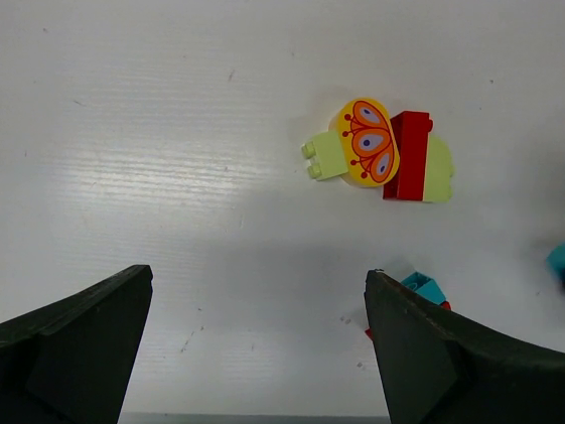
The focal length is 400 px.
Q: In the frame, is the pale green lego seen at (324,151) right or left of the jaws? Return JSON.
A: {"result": "right"}
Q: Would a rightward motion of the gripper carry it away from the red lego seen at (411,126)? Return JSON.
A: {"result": false}
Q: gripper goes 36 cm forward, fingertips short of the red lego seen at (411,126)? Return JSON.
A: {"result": false}
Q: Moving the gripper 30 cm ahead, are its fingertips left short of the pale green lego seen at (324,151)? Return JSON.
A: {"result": false}
